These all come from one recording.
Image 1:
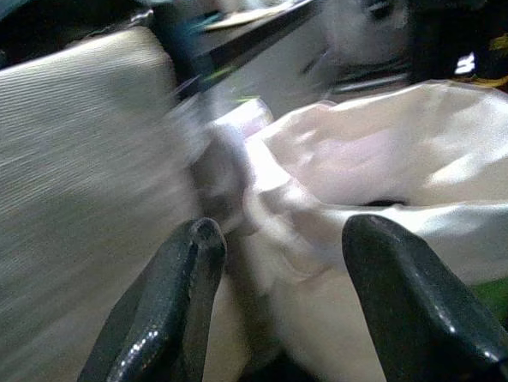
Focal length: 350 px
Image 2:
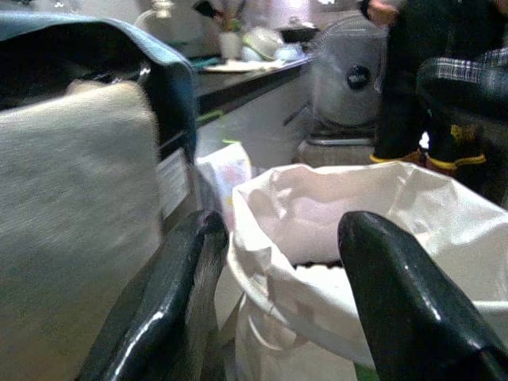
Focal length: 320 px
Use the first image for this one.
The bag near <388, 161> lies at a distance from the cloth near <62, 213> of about 564mm.
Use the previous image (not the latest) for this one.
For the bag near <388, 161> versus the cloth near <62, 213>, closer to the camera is the cloth.
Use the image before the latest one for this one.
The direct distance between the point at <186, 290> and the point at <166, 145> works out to 213mm.
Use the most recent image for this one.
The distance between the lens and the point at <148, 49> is 262mm.
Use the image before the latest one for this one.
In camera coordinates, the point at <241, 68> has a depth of 835mm.
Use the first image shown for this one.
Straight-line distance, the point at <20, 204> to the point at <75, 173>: 33mm.
